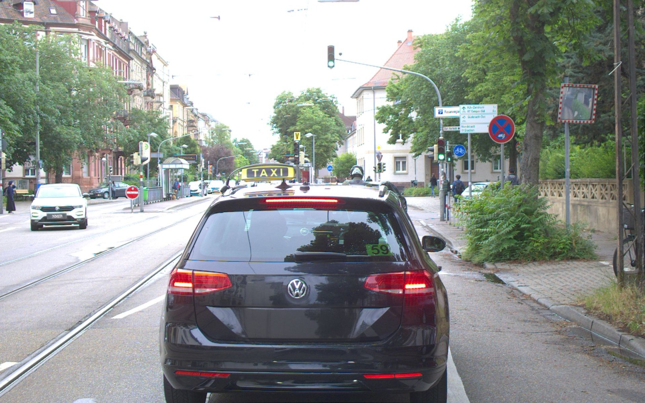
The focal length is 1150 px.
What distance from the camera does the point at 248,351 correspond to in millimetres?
6325

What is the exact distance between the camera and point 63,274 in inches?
740

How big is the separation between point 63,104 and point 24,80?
16.9ft

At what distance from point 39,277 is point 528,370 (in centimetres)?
1047

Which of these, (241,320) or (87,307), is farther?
(87,307)

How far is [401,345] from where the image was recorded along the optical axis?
6.35 metres

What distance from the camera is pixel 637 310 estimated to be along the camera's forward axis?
486 inches

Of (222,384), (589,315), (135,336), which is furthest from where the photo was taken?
(589,315)

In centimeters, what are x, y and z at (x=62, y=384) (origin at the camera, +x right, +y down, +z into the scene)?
(-192, 138, 858)

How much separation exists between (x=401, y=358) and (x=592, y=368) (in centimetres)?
405

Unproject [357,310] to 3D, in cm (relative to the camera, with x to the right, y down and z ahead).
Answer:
(20, 62, 632)

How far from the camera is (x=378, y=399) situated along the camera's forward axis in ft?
20.4

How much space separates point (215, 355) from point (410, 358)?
3.53 feet

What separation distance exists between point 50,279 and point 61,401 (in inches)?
399

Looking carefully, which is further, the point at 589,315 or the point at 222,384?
the point at 589,315

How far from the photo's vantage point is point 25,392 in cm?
832

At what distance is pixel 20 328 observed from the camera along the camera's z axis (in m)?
11.9

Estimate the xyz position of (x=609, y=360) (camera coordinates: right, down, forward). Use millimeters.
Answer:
(2617, 1466, 10433)

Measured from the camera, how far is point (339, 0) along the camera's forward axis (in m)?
46.0

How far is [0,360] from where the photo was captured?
985 cm

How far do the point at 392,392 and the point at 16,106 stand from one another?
2384 inches

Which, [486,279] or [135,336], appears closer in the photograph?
[135,336]

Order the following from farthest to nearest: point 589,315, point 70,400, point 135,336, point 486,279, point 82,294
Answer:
point 486,279 → point 82,294 → point 589,315 → point 135,336 → point 70,400
